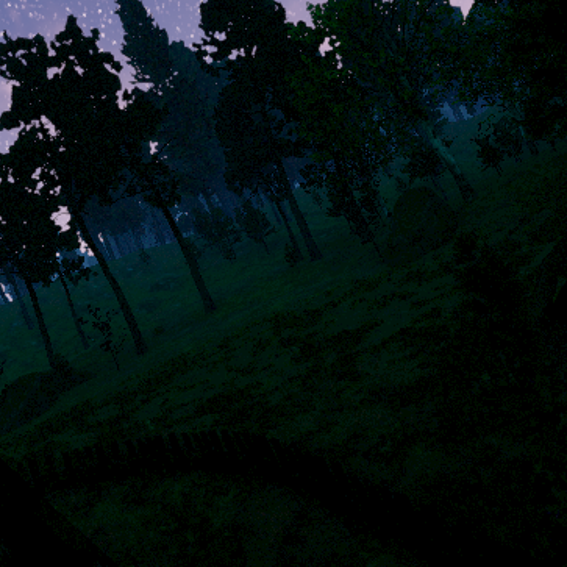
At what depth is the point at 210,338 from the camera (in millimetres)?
41238

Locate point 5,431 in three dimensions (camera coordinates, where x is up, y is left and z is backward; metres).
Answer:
(-11.32, 21.20, -36.88)

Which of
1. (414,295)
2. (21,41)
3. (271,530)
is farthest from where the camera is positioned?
(21,41)

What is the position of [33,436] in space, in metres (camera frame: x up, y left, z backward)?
(-9.83, 16.09, -31.39)

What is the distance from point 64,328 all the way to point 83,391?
130ft

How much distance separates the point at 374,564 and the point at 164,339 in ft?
151

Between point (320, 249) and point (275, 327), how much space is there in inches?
1448

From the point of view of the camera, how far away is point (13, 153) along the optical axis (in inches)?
1672

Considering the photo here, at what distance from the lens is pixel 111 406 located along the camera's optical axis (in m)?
31.2

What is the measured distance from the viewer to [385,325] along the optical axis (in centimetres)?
2535

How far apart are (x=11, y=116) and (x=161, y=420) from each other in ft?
136

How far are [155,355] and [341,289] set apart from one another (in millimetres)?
17771

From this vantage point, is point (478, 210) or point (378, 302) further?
point (478, 210)

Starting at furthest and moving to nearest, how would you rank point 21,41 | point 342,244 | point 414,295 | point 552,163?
point 342,244 > point 21,41 > point 552,163 > point 414,295

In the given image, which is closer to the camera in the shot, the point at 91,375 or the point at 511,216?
the point at 511,216

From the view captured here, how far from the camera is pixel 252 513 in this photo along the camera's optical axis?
12985 millimetres

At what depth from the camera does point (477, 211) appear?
39.9 meters

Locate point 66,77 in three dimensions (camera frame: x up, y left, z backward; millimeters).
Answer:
(23238, 24447, -51625)

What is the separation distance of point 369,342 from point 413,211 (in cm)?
2122

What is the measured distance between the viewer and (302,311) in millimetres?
35922

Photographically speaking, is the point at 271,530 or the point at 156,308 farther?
the point at 156,308

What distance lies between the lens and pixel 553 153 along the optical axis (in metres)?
43.8

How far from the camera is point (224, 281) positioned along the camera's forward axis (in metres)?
71.4
